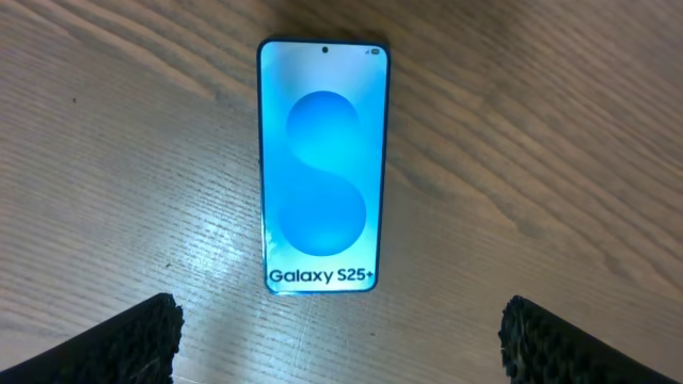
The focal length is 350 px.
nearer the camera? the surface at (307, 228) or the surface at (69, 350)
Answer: It looks like the surface at (69, 350) is nearer.
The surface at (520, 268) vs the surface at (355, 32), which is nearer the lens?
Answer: The surface at (355, 32) sits closer.
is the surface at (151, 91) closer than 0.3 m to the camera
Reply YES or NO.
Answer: YES
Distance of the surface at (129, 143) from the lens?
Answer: 0.202 m.
